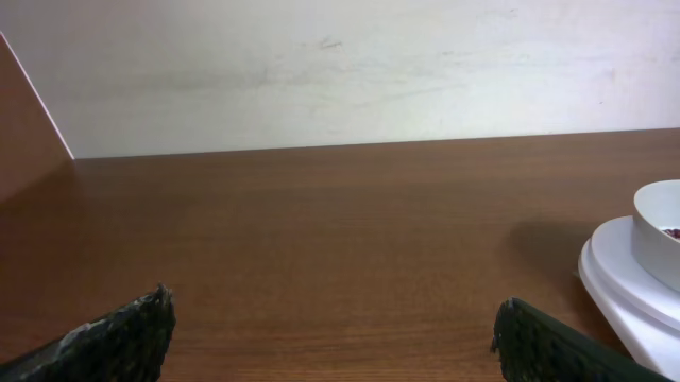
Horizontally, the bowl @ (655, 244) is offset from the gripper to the right.
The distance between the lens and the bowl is 24.7 centimetres.
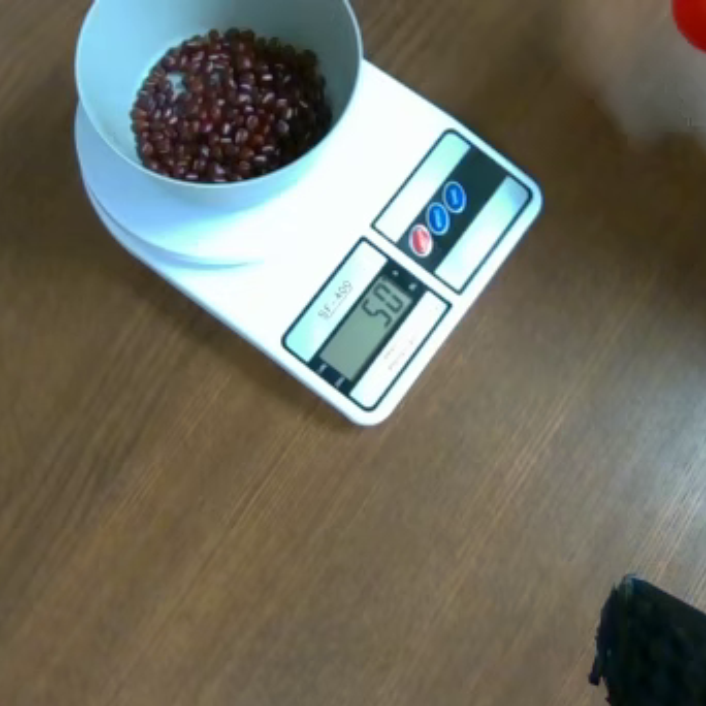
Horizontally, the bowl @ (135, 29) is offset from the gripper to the left.
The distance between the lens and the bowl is 30.6 centimetres.
